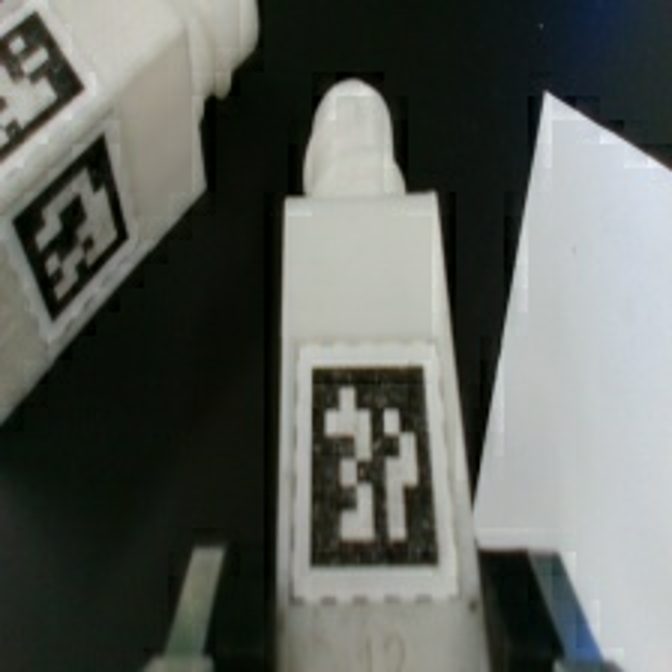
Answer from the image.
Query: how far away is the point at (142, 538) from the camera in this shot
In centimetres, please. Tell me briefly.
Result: About 9.6 centimeters.
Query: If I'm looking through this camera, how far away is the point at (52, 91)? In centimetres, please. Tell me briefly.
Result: Its depth is about 9.4 centimeters.
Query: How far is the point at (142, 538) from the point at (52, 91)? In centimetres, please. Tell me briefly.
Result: Best guess: 5.3 centimeters.
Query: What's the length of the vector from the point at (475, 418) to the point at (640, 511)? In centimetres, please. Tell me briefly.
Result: Looks like 3.9 centimeters.
